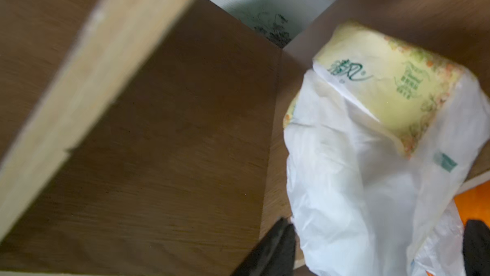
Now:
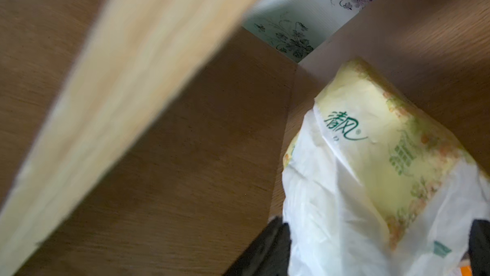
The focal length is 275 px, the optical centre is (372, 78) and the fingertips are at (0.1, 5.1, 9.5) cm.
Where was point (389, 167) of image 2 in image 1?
[396, 95]
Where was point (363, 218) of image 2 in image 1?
[378, 138]
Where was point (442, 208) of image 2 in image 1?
[450, 118]
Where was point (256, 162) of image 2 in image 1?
[249, 141]
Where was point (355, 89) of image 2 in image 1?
[355, 40]
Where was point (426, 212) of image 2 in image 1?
[437, 121]
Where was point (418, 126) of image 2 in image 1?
[422, 55]
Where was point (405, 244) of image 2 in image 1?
[419, 153]
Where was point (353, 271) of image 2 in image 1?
[371, 181]
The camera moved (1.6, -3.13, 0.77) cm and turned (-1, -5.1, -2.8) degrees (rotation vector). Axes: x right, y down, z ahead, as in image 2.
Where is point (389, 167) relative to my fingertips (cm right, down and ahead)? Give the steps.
In image 1: (396, 95)
Lens distortion: small
With the camera's turn undone = (396, 95) rotated by (1, 5.1, 2.8) degrees = (420, 92)
Disparity in y = 92 - 167 = -75 px
Pixels from centre = 92 - 78 = 14 px
Depth = (focal length * move down - pixels from centre * move ahead) / disparity = (275 * (-3.13) - 14 * 0.77) / (-75) = (-860.75 - 10.78) / (-75) = -871.53 / (-75) = 11.6 cm
Right of the camera ≈ 0.7 cm
Down from the camera ≈ 3.5 cm
Offset = (right, down, depth) - fingertips = (0.7, 3.5, 11.6) - (0.1, 5.1, 9.5) = (0.6, -1.6, 2.1) cm
Would closing now pinch that exact spot? no
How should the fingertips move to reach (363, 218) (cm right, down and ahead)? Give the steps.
In image 1: (378, 138)
Lens distortion: small
With the camera's turn undone = (378, 138) rotated by (1, 5.1, 2.8) degrees = (400, 134)
Disparity in y = 134 - 218 = -84 px
Pixels from centre = 134 - 78 = 56 px
Depth = (focal length * move down - pixels from centre * move ahead) / disparity = (275 * (-3.13) - 56 * 0.77) / (-84) = (-860.75 - 43.12) / (-84) = -903.87 / (-84) = 10.8 cm
Right of the camera ≈ -0.3 cm
Down from the camera ≈ 5.2 cm
Offset = (right, down, depth) - fingertips = (-0.3, 5.2, 10.8) - (0.1, 5.1, 9.5) = (-0.4, 0.1, 1.3) cm
Would closing now pinch that exact spot? maybe
